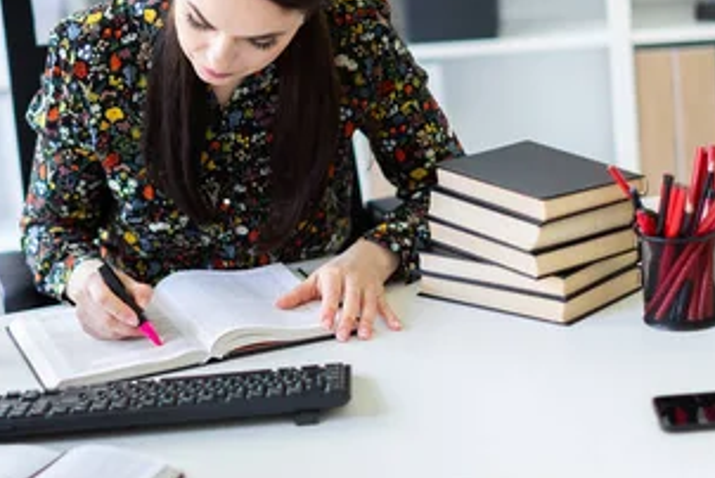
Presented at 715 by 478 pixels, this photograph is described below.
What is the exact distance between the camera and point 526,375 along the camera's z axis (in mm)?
1618

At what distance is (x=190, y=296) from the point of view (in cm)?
184

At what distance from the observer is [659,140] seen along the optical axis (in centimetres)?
334

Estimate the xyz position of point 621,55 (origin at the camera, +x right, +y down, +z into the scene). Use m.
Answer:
(0.49, -0.34, 3.30)

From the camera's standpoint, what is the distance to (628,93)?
332 cm

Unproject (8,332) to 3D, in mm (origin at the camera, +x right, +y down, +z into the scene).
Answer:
(-371, 100, 1829)

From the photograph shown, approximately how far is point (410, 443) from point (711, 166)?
484 mm

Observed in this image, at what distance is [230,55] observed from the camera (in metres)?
1.83

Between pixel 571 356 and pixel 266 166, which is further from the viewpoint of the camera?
pixel 266 166

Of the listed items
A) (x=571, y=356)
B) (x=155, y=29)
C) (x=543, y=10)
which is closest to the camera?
(x=571, y=356)

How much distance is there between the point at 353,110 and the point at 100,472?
2.47 feet

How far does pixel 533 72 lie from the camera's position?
363 cm

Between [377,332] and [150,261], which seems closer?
[377,332]

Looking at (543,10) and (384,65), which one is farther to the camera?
(543,10)

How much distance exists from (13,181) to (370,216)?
1.65 m

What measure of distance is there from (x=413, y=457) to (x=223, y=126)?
694 millimetres

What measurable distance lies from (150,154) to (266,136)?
0.14 metres

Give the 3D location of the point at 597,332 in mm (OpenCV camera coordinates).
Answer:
(232, 91, 1709)

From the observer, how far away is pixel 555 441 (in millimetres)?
1469

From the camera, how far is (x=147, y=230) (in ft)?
6.88

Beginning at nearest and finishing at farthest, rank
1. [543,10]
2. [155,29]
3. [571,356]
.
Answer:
[571,356] → [155,29] → [543,10]

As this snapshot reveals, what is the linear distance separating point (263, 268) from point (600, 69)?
1833 millimetres

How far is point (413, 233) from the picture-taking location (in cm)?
193
